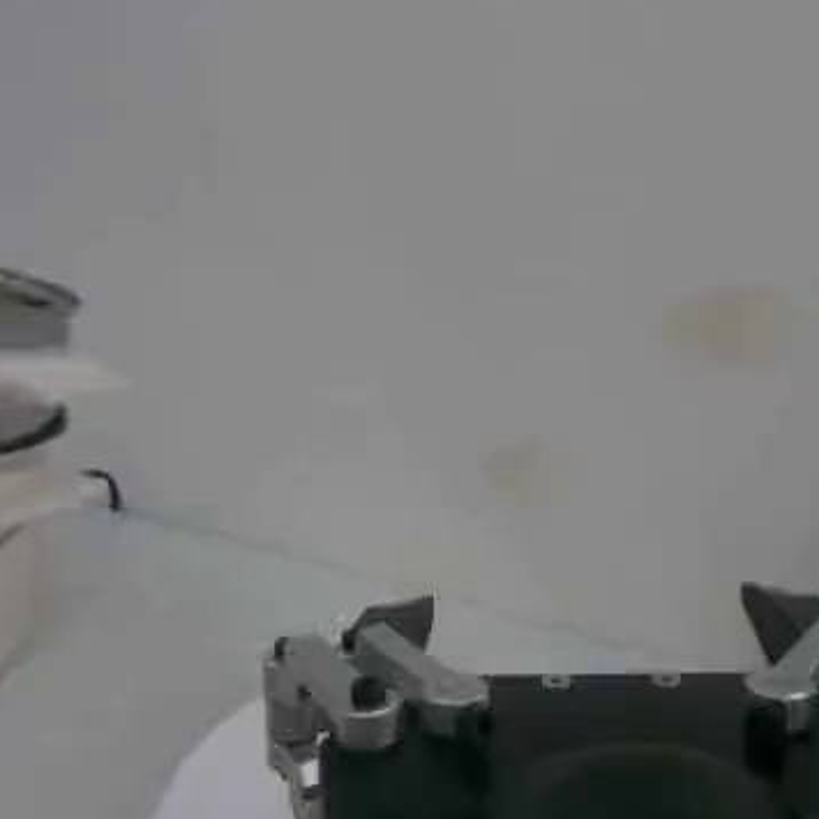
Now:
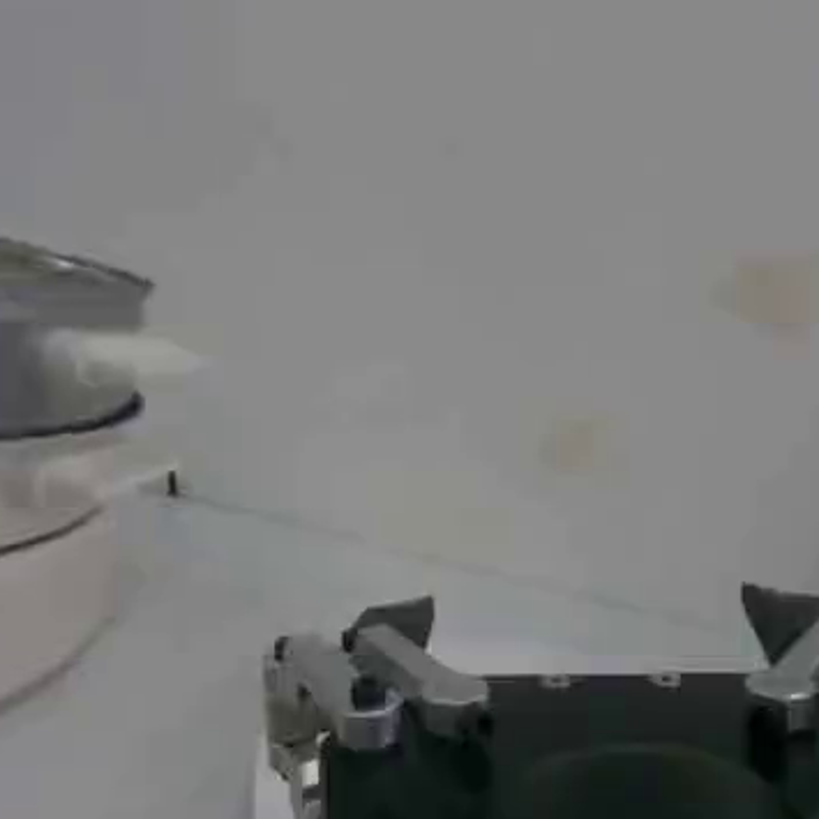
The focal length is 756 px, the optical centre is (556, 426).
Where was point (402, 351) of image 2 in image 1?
[352, 369]
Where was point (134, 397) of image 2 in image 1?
[58, 415]
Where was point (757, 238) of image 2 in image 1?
[709, 264]
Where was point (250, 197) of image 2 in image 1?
[201, 210]
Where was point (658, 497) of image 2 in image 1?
[608, 519]
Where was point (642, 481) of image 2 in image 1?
[592, 503]
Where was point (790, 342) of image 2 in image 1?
[740, 368]
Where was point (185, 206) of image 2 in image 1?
[135, 217]
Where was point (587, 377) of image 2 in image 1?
[537, 398]
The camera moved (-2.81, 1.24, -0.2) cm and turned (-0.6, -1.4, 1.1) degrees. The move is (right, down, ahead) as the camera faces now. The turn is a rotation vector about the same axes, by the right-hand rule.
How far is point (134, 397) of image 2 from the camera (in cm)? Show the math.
Same point in image 1: (58, 415)
Lens distortion: small
Without the rotation = (58, 415) rotated by (0.6, 1.4, -1.1) degrees = (84, 417)
Parallax in x = 84 - 134 = -50 px
Pixels from centre = 84 - 556 = -472 px
Depth = (focal length × move right - pixels from centre × move ahead) / parallax = (756 × (-2.81) - (-472) × (-0.2)) / (-50) = (-2124.36 - 94.4) / (-50) = -2218.76 / (-50) = 44.4 cm
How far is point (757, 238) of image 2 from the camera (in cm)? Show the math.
Same point in image 1: (709, 264)
Lens distortion: small
Without the rotation = (709, 264) rotated by (0.6, 1.4, -1.1) degrees = (725, 252)
Parallax in x = 725 - 757 = -32 px
Pixels from centre = 725 - 556 = 169 px
Depth = (focal length × move right - pixels from centre × move ahead) / parallax = (756 × (-2.81) - 169 × (-0.2)) / (-32) = (-2124.36 - (-33.8)) / (-32) = -2090.56 / (-32) = 65.3 cm
